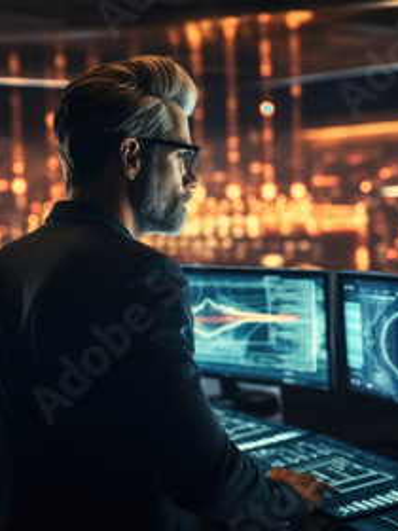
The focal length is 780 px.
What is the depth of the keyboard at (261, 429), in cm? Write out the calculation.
Endpoints: (212, 407), (308, 434)
Physical span ≈ 28.0 cm
Apparent span = sqrt((308 - 212)^2 + (434 - 407)^2) = 100 px
Depth = focal length * physical span / apparent span = 780 * 28.0 / 100 = 218.4 cm
